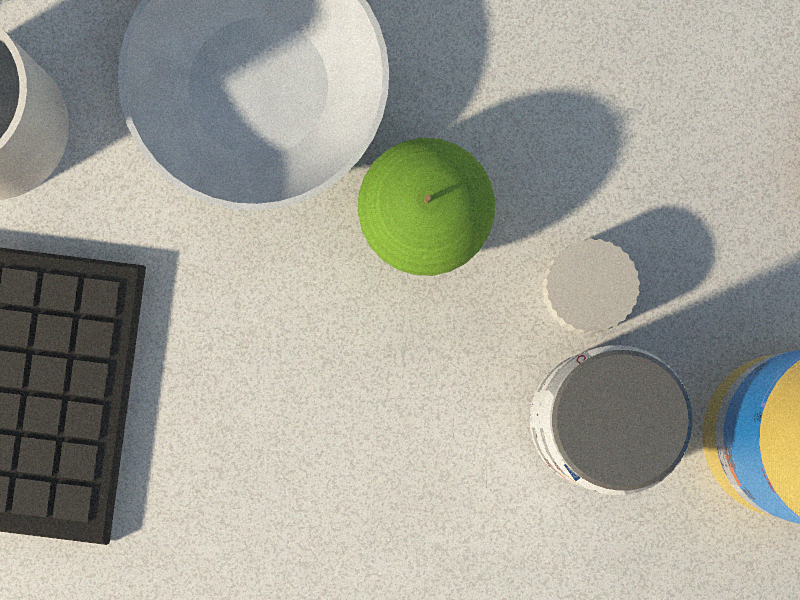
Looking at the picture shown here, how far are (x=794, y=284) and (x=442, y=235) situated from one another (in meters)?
0.176

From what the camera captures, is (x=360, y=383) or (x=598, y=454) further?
(x=360, y=383)

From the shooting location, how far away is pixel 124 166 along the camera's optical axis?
955mm

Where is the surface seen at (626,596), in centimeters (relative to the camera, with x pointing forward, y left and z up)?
(94.4, -10.5, -13.8)

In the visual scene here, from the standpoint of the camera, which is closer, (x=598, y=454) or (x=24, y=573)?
(x=598, y=454)

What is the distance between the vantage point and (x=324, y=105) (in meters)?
0.953

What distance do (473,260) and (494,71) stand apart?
0.090m

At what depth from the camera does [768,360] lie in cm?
88.5

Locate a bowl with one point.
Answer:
(253,94)

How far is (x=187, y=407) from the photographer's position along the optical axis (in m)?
0.948

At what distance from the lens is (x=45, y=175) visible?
3.110ft

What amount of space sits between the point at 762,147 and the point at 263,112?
0.235 m

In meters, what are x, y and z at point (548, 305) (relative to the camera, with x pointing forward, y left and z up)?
(0.942, -0.069, -0.003)

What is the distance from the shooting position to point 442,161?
90.2 centimetres

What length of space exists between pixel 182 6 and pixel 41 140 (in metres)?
0.097

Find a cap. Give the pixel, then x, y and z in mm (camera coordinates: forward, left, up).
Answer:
(590, 286), at (925, -87, 6)

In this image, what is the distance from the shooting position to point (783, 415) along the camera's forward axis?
76.0 cm

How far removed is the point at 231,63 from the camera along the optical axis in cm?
95.4
